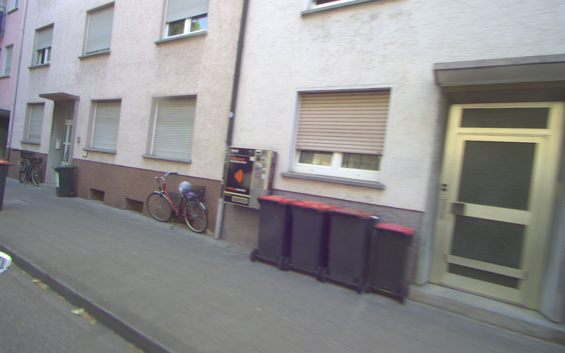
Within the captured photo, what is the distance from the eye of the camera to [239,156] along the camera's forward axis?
5305 millimetres

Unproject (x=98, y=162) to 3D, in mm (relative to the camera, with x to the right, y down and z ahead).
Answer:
(-5312, -593, 8316)

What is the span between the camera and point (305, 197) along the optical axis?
194 inches

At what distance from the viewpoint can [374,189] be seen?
4.37 m

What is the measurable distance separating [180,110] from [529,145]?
6558mm

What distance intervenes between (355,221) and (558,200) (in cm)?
239

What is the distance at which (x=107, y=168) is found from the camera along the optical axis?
804 centimetres

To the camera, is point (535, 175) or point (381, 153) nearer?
point (535, 175)

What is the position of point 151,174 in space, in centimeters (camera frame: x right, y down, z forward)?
(-323, -23, 709)

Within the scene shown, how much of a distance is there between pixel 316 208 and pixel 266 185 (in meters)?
1.27

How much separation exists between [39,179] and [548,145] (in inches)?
535

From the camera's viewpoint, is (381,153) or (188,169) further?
(188,169)

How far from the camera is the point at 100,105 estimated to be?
28.6ft

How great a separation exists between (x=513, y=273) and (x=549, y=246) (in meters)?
0.50

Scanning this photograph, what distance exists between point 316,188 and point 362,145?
100 cm

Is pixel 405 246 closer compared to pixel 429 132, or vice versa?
pixel 405 246

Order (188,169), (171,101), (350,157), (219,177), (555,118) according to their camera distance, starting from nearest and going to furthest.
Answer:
(555,118) < (350,157) < (219,177) < (188,169) < (171,101)

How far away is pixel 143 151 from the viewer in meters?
7.28

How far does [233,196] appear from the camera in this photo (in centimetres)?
537

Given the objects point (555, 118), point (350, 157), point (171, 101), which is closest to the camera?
point (555, 118)

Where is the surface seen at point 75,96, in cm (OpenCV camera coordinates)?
(-661, -269, 920)

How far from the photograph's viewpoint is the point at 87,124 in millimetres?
8748

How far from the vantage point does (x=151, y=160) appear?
7.09 meters
